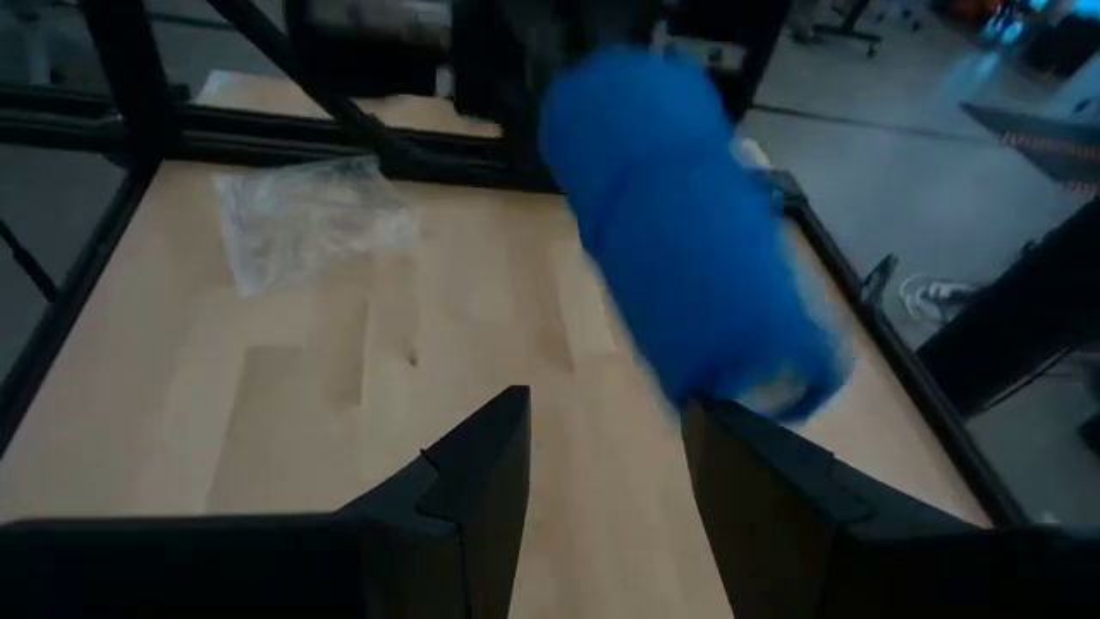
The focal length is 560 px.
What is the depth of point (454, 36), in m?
0.203
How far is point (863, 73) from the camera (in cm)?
377.4
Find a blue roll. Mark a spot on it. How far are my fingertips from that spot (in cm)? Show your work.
Where the fingertips would meet: pixel (609, 407), depth ≈ 10.9 cm
Blue roll: pixel (690, 241), depth ≈ 12.2 cm
Forward = object depth − fingertip depth = 12.2 − 10.9 = 1.3 cm
Right of the fingertips ≈ 1.9 cm
Down from the fingertips ≈ -3.4 cm
Total distance = √(forward² + right² + down²) = √(1.3² + 1.9² + (-3.4)²) = 4.1 cm
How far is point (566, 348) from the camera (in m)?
0.495
